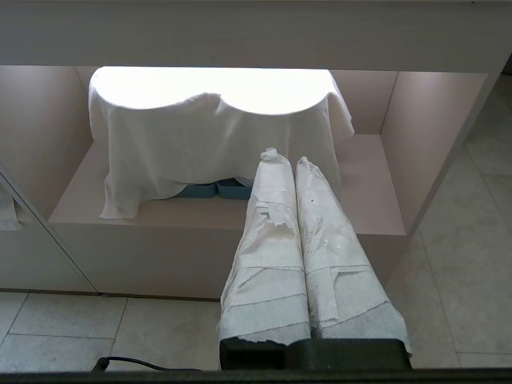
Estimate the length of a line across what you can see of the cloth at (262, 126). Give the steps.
Physical span ≈ 51.5 cm
Edge pixels: (108, 143), (350, 117)
Span in the image = sqrt((350 - 108)^2 + (143 - 117)^2) = 243 px
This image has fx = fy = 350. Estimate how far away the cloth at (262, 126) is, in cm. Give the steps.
Depth = focal length * physical span / span in the image = 350 * 51.5 / 243 = 74.2 cm
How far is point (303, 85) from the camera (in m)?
0.69
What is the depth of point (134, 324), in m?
1.04
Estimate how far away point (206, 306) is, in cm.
107.9
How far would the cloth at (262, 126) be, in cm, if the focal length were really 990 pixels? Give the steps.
Depth = focal length * physical span / span in the image = 990 * 51.5 / 243 = 209.8 cm
